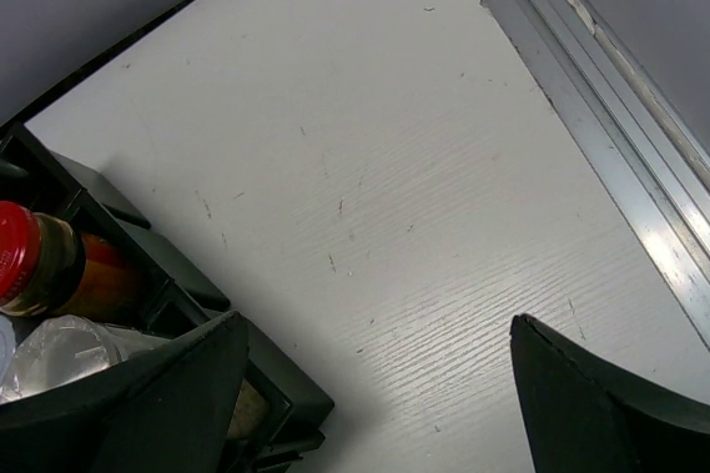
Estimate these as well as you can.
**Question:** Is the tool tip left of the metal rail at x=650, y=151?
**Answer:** yes

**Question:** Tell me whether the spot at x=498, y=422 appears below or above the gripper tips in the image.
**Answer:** below

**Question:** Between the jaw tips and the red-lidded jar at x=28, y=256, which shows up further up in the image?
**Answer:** the red-lidded jar at x=28, y=256

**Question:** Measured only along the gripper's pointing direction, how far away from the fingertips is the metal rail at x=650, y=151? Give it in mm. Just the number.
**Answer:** 185

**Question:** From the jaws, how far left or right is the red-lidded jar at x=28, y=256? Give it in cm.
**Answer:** left 19.7

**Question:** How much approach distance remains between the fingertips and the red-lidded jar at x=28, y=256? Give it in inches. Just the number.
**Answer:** 3.5

